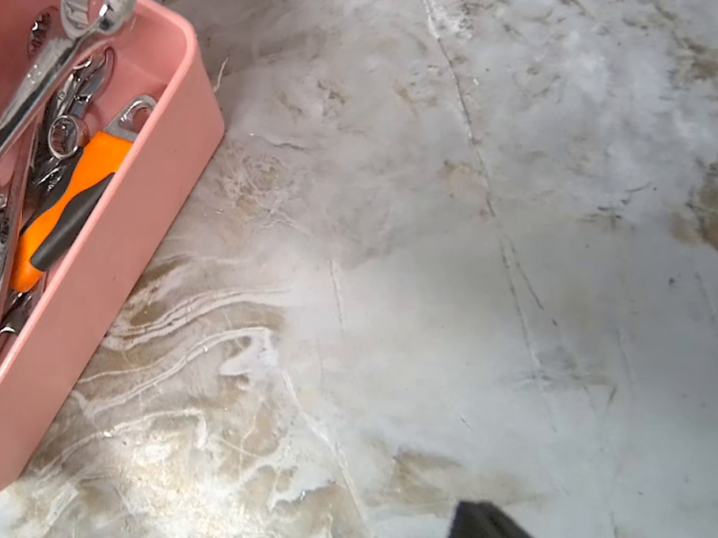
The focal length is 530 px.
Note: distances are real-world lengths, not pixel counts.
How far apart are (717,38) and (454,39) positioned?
0.097 metres

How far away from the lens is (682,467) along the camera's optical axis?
248mm

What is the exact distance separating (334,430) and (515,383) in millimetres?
76

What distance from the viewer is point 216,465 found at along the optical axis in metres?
0.248

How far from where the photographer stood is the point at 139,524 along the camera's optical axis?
0.247m

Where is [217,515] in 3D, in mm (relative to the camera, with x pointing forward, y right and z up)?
(247, -67, -107)

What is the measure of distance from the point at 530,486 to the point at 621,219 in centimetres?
10.7

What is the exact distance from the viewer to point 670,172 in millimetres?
256

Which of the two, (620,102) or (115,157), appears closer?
(115,157)

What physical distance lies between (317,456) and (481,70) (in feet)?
0.580

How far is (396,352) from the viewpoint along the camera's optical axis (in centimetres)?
25.2

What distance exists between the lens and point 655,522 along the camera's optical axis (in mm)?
247

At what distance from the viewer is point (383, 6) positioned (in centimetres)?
26.2

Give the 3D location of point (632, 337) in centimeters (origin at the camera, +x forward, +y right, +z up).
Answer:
(25.1, 10.0, -2.4)

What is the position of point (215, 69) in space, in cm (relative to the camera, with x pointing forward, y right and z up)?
(26.2, -7.4, 9.7)

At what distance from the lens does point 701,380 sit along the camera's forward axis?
0.250 meters

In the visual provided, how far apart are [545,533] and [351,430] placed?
79 millimetres

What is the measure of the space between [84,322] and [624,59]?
0.253 meters

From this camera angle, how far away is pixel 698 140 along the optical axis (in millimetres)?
257

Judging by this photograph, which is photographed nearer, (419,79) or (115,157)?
(115,157)
